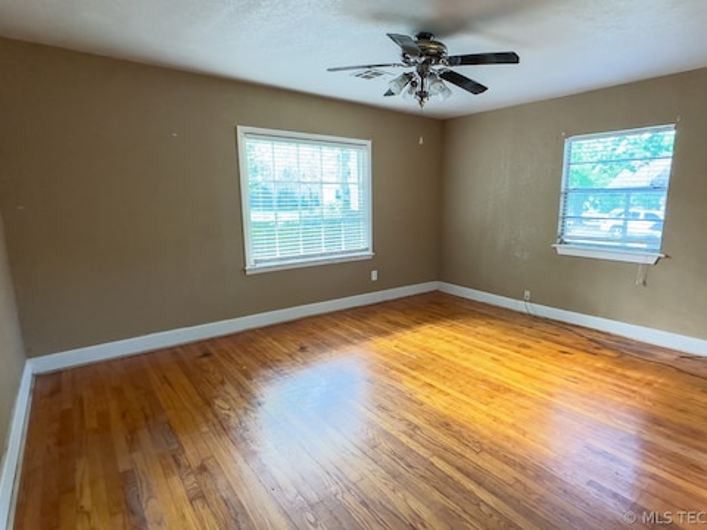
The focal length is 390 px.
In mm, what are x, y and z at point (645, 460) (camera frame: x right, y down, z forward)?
(1574, 1048, 1973)

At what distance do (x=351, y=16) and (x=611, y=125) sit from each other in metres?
2.87

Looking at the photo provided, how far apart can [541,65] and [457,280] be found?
10.2ft

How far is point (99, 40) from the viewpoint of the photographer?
297 cm

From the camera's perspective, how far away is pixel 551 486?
1.83 metres

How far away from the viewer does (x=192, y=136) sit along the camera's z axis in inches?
147

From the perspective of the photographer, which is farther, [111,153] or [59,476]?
[111,153]

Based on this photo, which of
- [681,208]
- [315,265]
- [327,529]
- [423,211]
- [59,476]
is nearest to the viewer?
[327,529]

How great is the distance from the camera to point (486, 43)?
2759 mm

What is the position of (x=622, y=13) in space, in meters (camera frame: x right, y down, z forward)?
(1.61, -1.50, 2.21)

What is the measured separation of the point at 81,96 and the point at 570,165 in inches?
179

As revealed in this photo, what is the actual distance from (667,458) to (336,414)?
1899 millimetres

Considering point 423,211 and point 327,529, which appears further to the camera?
point 423,211

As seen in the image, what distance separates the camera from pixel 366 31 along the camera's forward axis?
2641 millimetres

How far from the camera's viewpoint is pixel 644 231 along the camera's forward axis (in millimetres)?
3568

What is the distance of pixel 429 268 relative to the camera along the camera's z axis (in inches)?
227

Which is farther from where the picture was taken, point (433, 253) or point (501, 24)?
point (433, 253)

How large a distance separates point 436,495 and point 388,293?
3.61m

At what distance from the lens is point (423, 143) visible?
5.35 meters

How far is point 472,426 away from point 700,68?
3.51 metres

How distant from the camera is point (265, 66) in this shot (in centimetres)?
343

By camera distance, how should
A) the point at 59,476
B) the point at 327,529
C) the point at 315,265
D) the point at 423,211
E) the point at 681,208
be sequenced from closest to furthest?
the point at 327,529 < the point at 59,476 < the point at 681,208 < the point at 315,265 < the point at 423,211

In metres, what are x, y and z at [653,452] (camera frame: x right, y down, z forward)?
(1.66, 1.04, 2.02)
